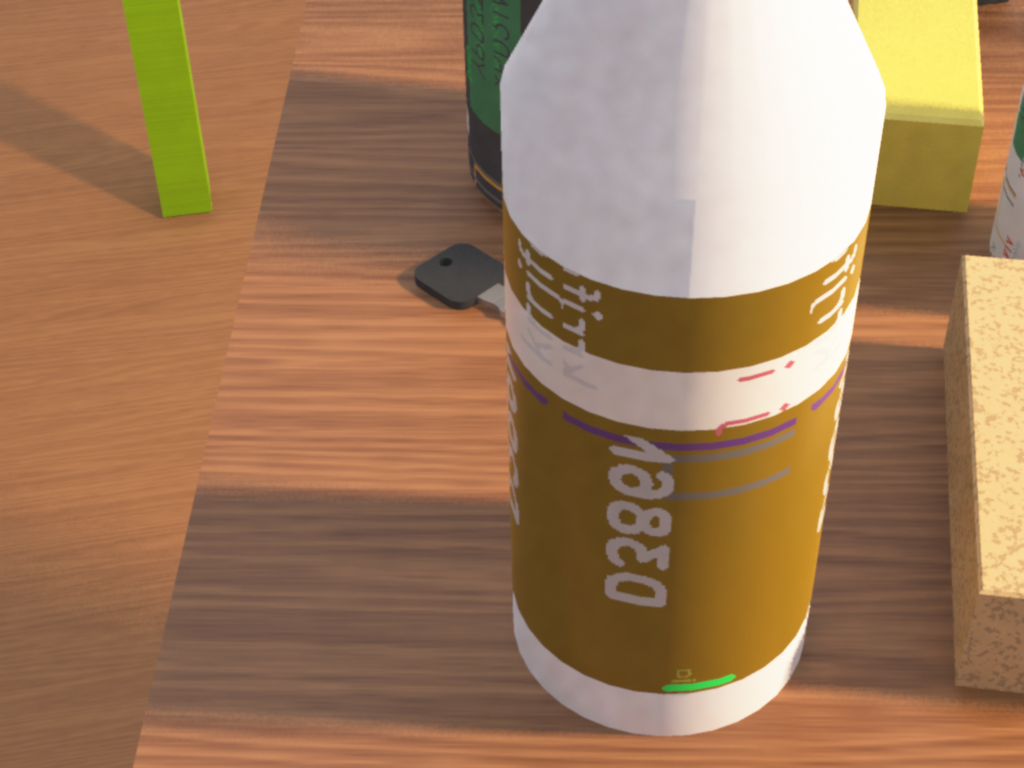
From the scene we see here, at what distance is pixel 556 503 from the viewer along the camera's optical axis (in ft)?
1.128

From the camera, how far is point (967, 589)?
1.255 ft

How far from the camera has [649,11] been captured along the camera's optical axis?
27.5cm

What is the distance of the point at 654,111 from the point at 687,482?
7.9 centimetres

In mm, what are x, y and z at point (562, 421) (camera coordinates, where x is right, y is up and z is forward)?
(10, -7, 327)

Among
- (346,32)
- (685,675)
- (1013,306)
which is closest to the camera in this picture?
(685,675)

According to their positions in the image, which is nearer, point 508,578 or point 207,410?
point 508,578

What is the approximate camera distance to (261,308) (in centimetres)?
49.0

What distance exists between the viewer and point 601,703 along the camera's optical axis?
1.234 ft

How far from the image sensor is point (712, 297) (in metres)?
0.295

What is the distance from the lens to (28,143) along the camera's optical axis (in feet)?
6.138

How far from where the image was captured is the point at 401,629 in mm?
402

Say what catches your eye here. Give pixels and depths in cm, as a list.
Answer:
- key (463, 278): 49.3 cm

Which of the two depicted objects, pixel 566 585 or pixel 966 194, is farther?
pixel 966 194

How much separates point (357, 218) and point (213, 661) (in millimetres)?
170

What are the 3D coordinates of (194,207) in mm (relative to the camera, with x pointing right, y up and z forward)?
(-324, 180, 1760)

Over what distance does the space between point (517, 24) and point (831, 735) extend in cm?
20.7

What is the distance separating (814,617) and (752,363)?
4.55 inches
